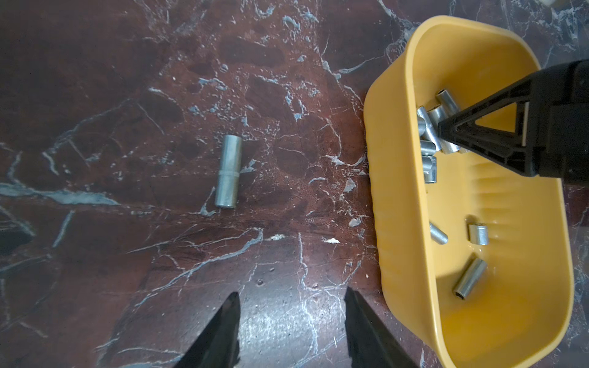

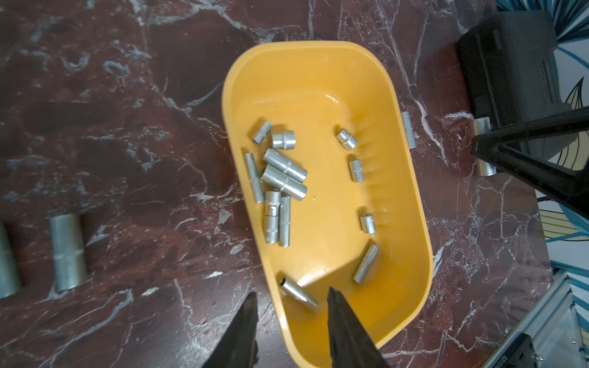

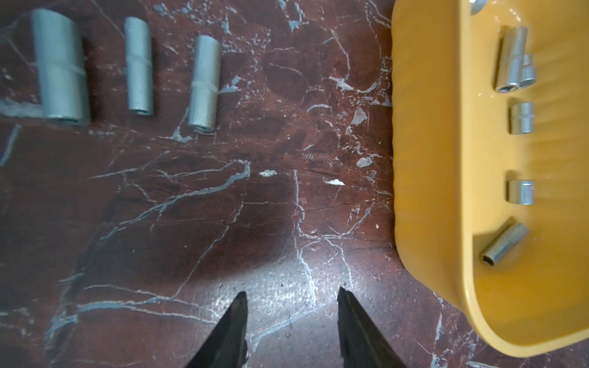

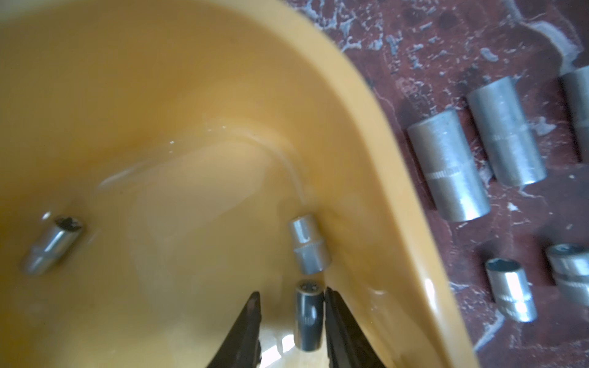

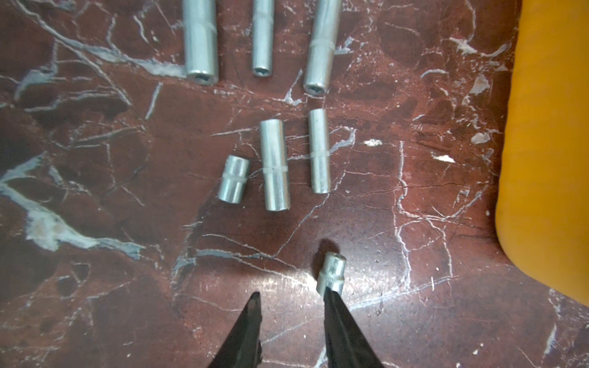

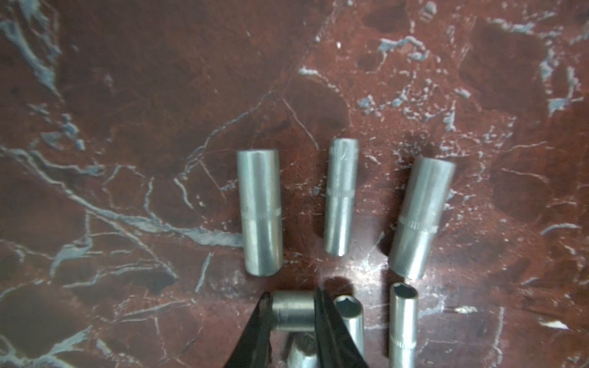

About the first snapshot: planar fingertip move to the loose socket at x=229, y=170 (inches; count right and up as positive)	(-2, 1)
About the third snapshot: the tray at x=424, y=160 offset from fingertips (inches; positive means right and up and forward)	(3, 2, 2)
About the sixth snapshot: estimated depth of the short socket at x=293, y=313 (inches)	4
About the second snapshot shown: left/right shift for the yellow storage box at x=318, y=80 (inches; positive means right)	1
